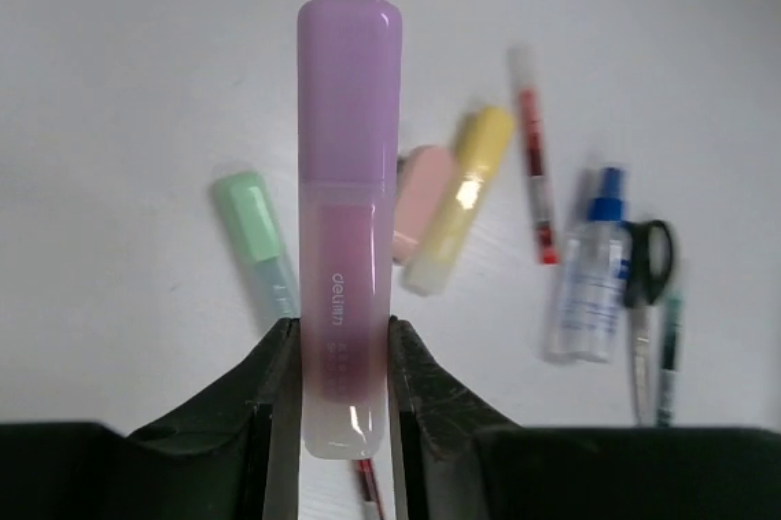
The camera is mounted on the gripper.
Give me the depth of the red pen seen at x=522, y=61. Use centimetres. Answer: Looks like 34.2 cm.
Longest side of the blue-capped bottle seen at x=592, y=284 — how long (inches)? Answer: Roughly 5.0 in.
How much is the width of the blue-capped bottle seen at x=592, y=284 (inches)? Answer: My estimate is 1.4 in.
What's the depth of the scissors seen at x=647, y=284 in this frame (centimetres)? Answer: Roughly 38.0 cm from the viewpoint.
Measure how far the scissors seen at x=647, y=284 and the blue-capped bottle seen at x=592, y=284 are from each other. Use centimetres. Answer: Straight line: 6.8 cm.
